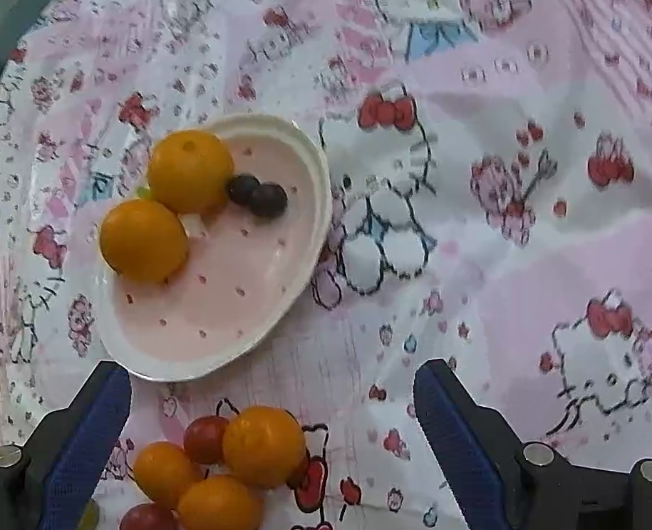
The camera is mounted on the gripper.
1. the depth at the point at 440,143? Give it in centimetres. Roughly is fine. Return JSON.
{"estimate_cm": 24}
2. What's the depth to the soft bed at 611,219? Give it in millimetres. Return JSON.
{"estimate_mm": 188}
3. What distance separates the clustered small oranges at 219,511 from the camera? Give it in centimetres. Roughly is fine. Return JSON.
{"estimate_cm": 19}
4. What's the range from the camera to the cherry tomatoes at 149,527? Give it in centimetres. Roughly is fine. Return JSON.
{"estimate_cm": 21}
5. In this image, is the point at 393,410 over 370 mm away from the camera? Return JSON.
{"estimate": false}
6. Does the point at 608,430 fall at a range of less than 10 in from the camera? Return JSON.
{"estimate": true}
